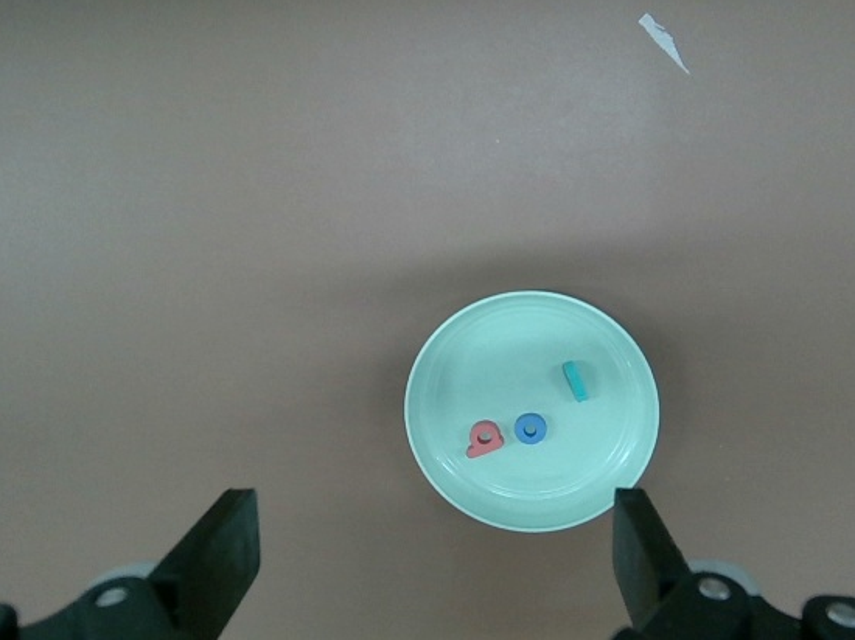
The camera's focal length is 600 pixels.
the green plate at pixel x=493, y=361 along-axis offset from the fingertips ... 321 mm
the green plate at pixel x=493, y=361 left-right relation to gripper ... right
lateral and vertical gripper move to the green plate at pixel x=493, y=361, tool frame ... 24 mm to the right, then 36 mm down
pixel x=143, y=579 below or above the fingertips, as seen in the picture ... below
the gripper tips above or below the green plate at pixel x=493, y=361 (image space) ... below
